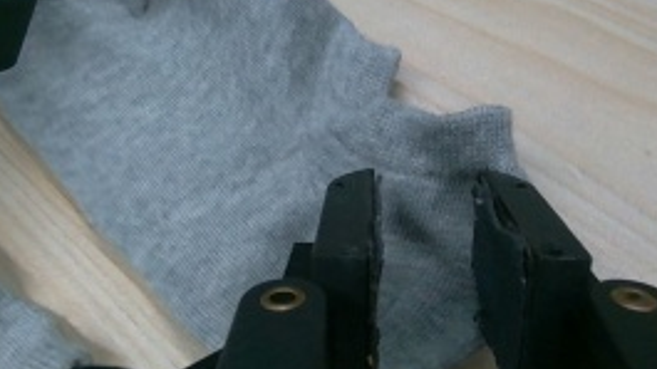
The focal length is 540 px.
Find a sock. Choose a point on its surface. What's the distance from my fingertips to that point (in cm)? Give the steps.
Where the fingertips would meet: at (421, 211), depth ≈ 11.2 cm
Sock: at (194, 90), depth ≈ 12.8 cm
Forward = object depth − fingertip depth = 12.8 − 11.2 = 1.6 cm
Right of the fingertips ≈ -5.2 cm
Down from the fingertips ≈ -2.8 cm
Straight-line distance = √(forward² + right² + down²) = √(1.6² + (-5.2)² + (-2.8)²) = 6.1 cm
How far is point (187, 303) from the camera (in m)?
0.096
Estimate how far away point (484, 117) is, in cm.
9.4
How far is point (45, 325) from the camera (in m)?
0.114
